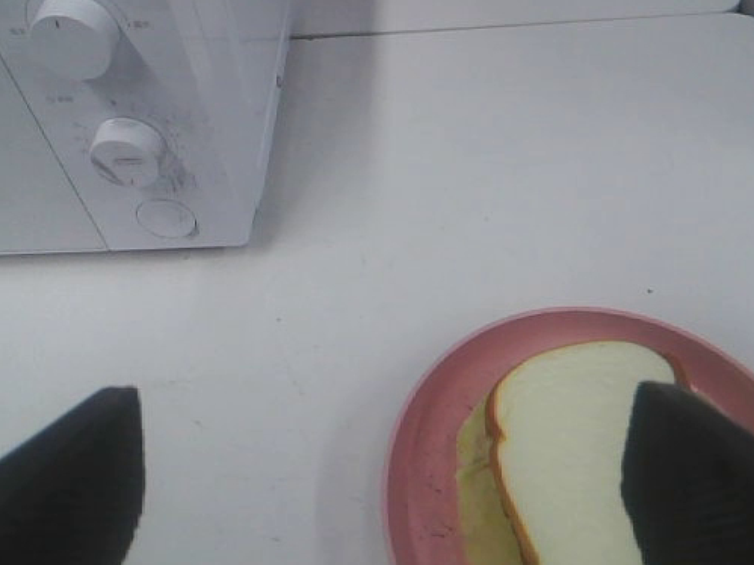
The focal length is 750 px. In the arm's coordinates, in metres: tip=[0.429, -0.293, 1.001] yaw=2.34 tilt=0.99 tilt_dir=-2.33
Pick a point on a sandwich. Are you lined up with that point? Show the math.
Sandwich: at (579, 469)
Going straight down, the gripper lands: below the picture
Error right in the picture ≈ 0.080 m
Error up in the picture ≈ 0.070 m
Picture right, in the arm's axes = (cos(yaw), sin(yaw)) = (cos(2.34), sin(2.34)) = (-0.696, 0.718)
Picture up, in the arm's axes = (-sin(yaw), cos(yaw)) = (-0.718, -0.696)
Move = error right * picture right + error up * picture up = 0.080 * (-0.696, 0.718) + 0.070 * (-0.718, -0.696) = (-0.106, 0.009) m
New position = tip + move = (0.429, -0.293) + (-0.106, 0.009) = (0.323, -0.284) m
Distance to move = sqrt((-0.106)^2 + 0.009^2) = 0.106 m
Lined up (within 0.02 m)? 0.106 >= 0.02, so no
